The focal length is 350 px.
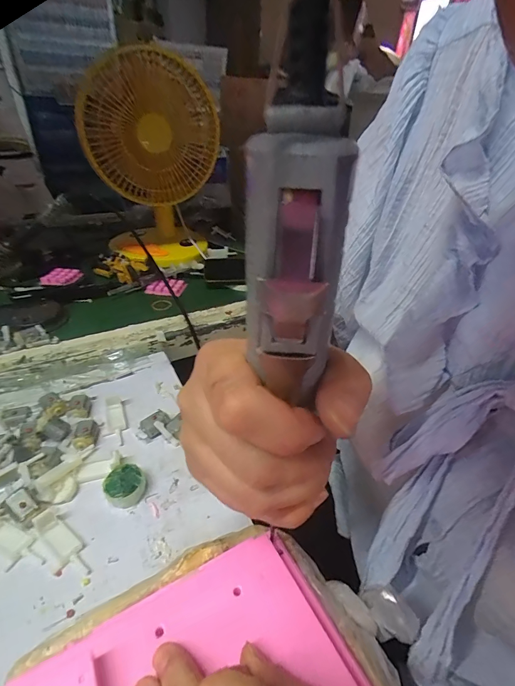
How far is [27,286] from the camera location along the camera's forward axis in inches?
23.05

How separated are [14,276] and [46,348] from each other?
0.810 feet

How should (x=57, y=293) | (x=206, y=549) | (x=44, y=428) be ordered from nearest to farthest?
(x=206, y=549) < (x=44, y=428) < (x=57, y=293)

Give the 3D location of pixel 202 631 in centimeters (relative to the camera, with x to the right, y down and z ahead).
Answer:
(-2.9, 15.4, 18.9)

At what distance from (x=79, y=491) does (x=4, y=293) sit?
0.421 metres

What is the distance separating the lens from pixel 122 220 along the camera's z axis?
0.895 meters

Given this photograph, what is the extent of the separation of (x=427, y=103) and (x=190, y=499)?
0.335m

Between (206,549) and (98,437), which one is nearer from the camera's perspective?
(206,549)

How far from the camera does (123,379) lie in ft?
1.390

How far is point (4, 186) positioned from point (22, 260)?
34.9 cm

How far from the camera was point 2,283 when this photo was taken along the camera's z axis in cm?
59.2

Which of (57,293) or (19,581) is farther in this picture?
(57,293)

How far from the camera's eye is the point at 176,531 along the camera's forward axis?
0.933 ft

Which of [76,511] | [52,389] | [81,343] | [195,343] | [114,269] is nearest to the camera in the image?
[76,511]

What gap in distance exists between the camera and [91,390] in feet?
1.330

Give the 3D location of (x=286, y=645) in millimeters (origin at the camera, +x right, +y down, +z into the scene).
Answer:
(15, 161, 188)

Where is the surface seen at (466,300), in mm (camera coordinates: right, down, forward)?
(106, -21, 180)

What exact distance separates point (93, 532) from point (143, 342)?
0.240 m

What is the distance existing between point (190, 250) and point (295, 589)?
624 mm

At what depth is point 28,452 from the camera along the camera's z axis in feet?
1.064

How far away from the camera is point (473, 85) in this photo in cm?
19.0

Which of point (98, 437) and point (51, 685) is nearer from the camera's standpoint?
point (51, 685)

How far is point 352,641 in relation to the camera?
0.203 meters
